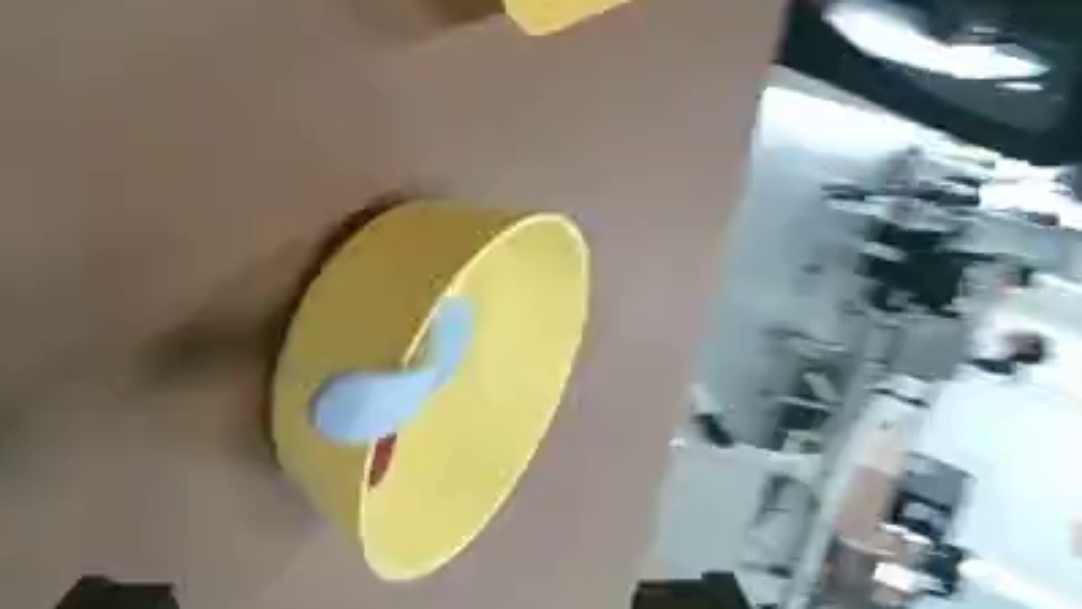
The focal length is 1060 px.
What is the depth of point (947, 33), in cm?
117.1
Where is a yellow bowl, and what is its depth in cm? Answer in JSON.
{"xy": [414, 496], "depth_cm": 33.7}
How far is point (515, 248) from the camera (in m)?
0.334
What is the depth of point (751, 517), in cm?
255.0
